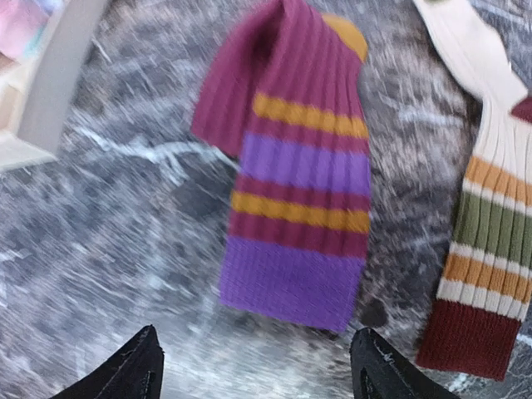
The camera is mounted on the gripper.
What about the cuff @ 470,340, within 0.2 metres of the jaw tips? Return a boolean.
True
